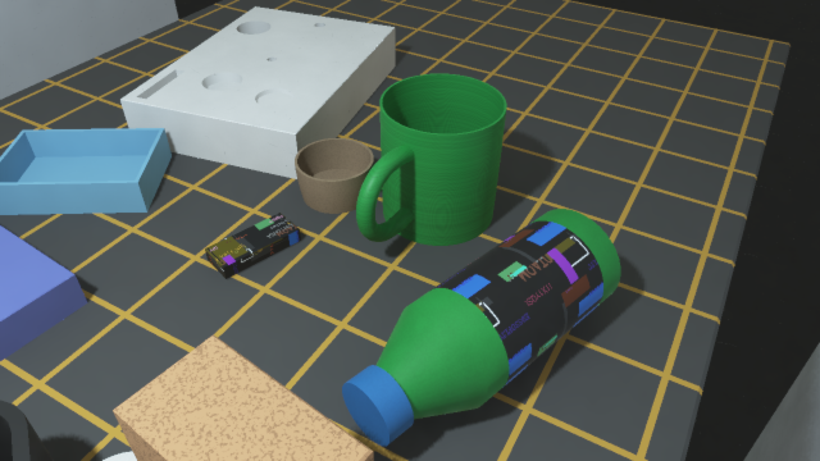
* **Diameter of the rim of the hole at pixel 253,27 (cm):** 2.9 cm
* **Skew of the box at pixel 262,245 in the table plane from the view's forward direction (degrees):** 47 deg
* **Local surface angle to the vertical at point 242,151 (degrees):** 0 deg
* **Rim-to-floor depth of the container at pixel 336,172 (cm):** 2.2 cm
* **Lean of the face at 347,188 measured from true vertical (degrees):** 4 deg
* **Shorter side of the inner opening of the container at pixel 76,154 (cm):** 6.0 cm
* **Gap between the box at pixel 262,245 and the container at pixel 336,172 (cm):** 2.2 cm
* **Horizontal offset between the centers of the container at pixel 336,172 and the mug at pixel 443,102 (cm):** 6.8 cm
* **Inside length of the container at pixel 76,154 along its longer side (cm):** 9.0 cm
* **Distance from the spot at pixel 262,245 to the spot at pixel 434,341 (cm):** 14.4 cm
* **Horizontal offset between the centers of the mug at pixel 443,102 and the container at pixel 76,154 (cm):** 23.3 cm
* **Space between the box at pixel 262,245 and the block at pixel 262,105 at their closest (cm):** 4.8 cm
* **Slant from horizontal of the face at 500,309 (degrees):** 27 deg
